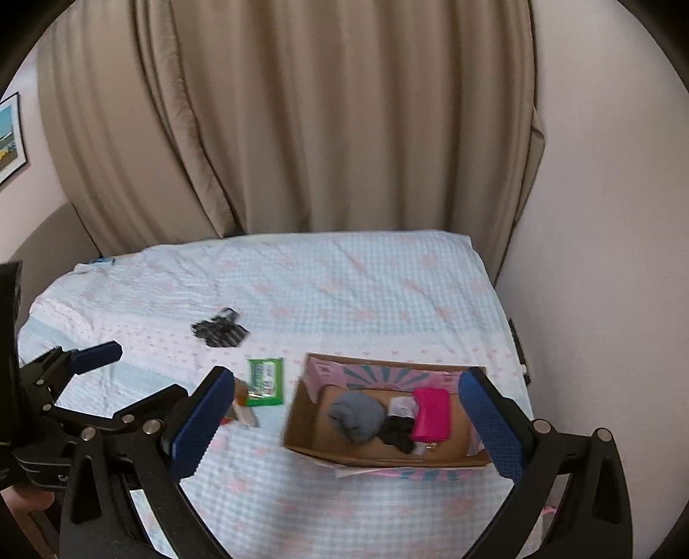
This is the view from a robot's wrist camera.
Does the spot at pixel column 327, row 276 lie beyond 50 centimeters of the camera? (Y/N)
Y.
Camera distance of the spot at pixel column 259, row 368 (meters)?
Around 0.511 meters.
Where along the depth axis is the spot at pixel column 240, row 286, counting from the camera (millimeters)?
Around 717 millimeters.
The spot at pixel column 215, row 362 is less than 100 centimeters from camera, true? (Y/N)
Y.
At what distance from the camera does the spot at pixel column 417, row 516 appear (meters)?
Around 0.298 meters.
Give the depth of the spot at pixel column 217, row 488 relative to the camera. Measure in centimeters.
Around 34.7 centimeters.
